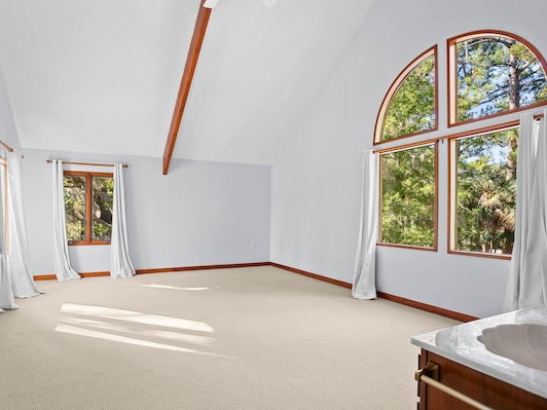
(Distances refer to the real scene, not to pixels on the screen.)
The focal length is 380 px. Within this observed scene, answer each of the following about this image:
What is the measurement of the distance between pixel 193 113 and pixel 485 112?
4290 millimetres

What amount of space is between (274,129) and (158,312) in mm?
4258

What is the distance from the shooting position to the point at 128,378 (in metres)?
2.65

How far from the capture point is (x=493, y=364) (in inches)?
38.5

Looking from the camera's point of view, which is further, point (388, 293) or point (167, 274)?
point (167, 274)

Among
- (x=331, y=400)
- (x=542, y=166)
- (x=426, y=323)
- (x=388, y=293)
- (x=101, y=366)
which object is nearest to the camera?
(x=331, y=400)

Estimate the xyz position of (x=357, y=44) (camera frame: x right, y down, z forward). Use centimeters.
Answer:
(126, -242, 581)

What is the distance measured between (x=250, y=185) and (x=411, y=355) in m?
5.48

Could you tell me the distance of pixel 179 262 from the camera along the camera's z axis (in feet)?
24.1

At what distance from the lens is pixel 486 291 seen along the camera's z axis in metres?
3.97

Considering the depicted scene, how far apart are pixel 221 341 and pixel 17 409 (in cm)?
164

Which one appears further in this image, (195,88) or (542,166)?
(195,88)

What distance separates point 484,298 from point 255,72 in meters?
4.48

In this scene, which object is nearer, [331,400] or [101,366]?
[331,400]

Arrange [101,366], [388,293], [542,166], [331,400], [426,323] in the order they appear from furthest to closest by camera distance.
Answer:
[388,293] → [426,323] → [542,166] → [101,366] → [331,400]

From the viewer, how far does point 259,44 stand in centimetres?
567

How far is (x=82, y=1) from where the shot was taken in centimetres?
450

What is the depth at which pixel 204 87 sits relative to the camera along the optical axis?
599 centimetres

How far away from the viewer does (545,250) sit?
340cm

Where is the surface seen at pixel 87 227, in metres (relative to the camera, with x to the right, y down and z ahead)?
(-3.33, 0.40, 6.67)

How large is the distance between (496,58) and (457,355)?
4.11 m

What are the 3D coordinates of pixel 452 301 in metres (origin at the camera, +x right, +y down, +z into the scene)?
(2.00, 1.08, 4.31)

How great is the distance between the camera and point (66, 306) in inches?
180
